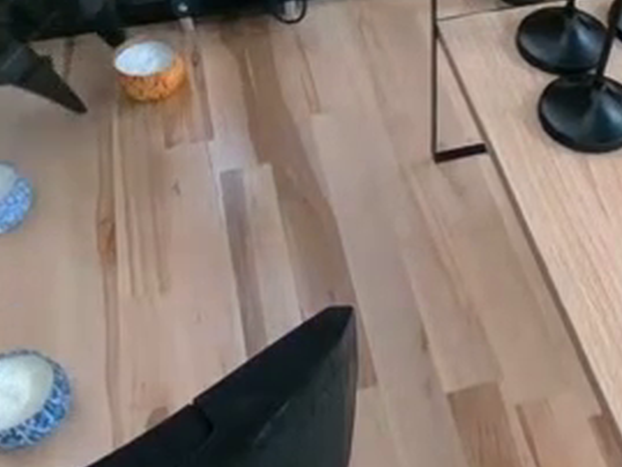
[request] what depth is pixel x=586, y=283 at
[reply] 405 mm
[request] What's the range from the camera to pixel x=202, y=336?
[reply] 584 mm
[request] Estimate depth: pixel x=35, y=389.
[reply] 534 mm
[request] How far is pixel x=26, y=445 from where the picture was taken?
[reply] 535 mm
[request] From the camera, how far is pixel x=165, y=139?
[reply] 709 mm
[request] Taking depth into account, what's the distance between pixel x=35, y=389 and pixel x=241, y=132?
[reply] 284 mm
